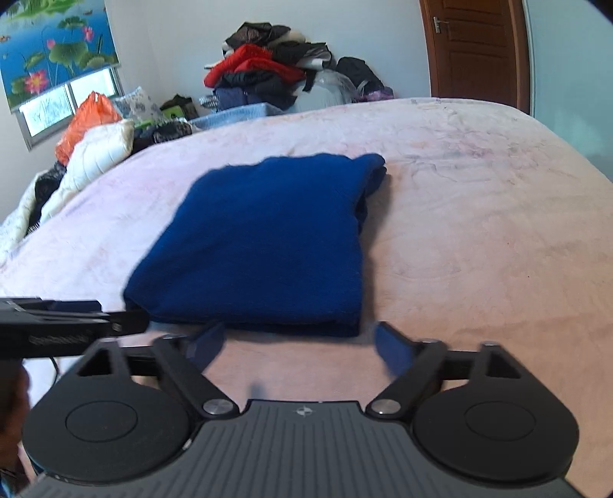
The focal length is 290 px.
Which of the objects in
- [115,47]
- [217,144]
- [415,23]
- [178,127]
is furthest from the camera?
[115,47]

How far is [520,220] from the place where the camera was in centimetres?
22.1

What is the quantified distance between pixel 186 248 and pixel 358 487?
23.2cm

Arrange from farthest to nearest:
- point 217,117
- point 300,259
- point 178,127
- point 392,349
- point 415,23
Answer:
point 415,23 → point 217,117 → point 178,127 → point 300,259 → point 392,349

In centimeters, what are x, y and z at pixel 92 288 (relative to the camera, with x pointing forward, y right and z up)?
(29.0, -27.0, -4.0)

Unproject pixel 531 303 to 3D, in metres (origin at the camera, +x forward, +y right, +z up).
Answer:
(0.157, 0.165, -0.033)

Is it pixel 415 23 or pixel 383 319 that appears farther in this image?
pixel 415 23

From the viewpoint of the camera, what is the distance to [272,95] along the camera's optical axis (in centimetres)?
165.3

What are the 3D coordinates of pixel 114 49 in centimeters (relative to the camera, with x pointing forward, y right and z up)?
(177.3, -188.0, 206.3)

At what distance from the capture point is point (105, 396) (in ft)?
0.164

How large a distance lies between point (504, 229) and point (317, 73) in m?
2.004

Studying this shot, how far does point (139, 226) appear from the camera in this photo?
391mm

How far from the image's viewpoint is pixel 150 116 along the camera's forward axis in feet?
6.648

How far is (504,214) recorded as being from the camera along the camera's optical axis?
234 mm

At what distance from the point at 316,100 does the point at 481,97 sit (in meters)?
1.398

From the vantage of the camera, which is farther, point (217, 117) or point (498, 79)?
point (498, 79)

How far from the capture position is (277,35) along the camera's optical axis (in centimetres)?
161.6

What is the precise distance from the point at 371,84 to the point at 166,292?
2162 millimetres

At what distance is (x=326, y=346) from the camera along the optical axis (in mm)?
181

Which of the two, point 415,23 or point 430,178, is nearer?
point 430,178

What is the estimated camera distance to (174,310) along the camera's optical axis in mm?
200

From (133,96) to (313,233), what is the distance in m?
2.665

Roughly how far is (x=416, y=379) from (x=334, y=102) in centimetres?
202.1
